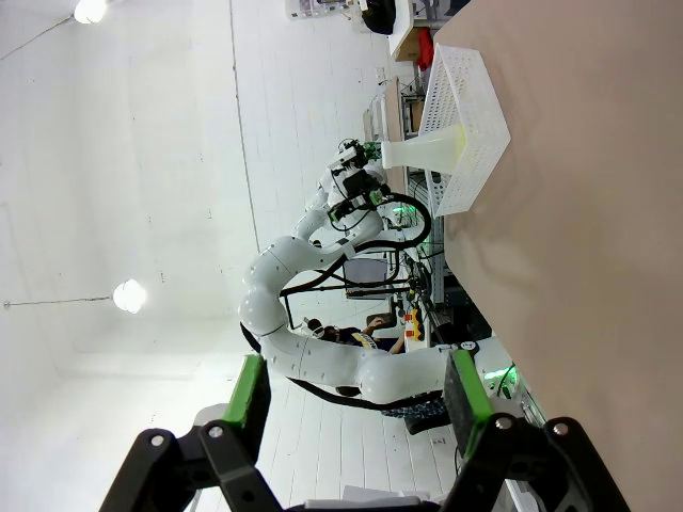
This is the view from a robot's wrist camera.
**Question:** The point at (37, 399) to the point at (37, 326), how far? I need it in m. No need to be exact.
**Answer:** 0.8

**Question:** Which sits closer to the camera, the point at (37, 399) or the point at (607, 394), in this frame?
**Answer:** point at (607, 394)

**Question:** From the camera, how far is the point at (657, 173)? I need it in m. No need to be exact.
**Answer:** 0.2

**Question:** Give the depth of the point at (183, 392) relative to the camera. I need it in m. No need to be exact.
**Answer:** 3.4

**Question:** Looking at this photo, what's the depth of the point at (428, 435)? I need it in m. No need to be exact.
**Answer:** 3.0

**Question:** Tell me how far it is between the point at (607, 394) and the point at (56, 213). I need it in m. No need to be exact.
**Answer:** 4.8

